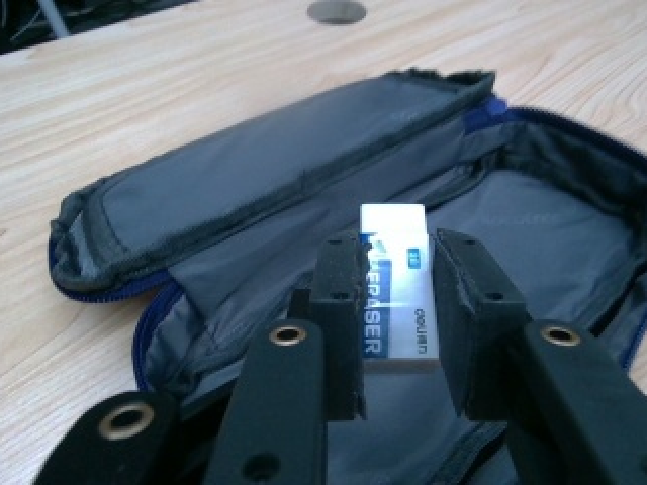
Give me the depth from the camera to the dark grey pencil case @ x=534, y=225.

Approx. 20.2 centimetres

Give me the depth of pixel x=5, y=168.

Approx. 25.4 centimetres

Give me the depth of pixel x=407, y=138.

Approx. 19.3 centimetres

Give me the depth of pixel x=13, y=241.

Approx. 22.1 centimetres

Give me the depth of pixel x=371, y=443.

Approx. 15.0 centimetres

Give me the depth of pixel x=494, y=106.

Approx. 21.6 centimetres

